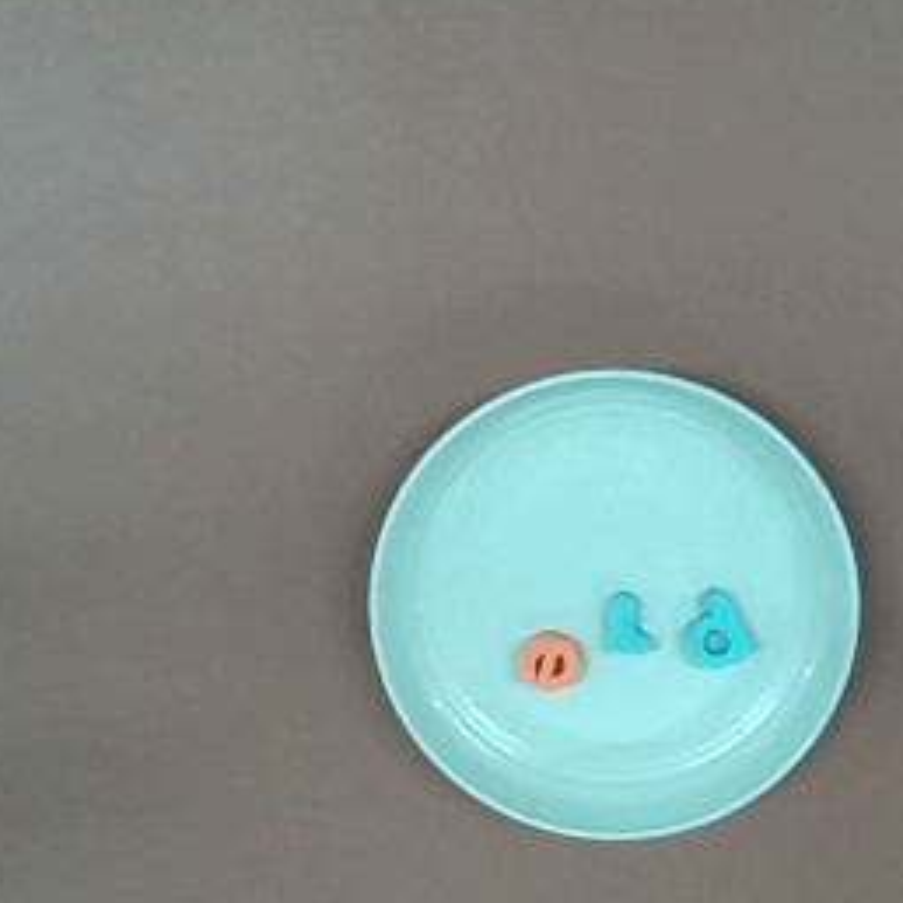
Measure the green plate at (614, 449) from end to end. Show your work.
Real size ≈ 20.0 cm
Edges: (369, 607), (859, 607)
Size in the image = 859 - 369 = 490 px
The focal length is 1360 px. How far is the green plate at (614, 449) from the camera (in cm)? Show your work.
Distance from the camera = focal length · real size / size in the image = 1360 · 20.0 / 490 = 55.5 cm
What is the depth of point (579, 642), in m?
0.57
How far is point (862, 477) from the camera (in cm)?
55.8
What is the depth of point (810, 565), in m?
0.56
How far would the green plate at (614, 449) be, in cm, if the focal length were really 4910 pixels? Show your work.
Distance from the camera = focal length · real size / size in the image = 4910 · 20.0 / 490 = 200.4 cm
